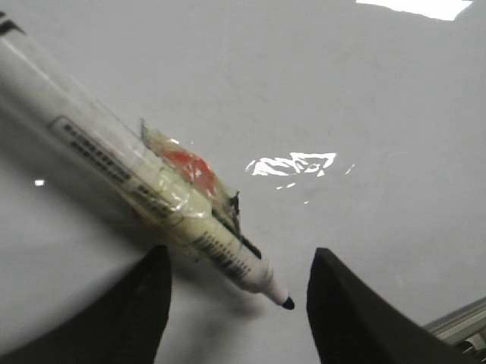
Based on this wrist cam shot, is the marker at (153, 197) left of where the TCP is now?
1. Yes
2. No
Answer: 1
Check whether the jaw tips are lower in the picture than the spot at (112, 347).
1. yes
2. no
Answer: 2
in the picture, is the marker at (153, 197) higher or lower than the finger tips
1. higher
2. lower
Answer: 1
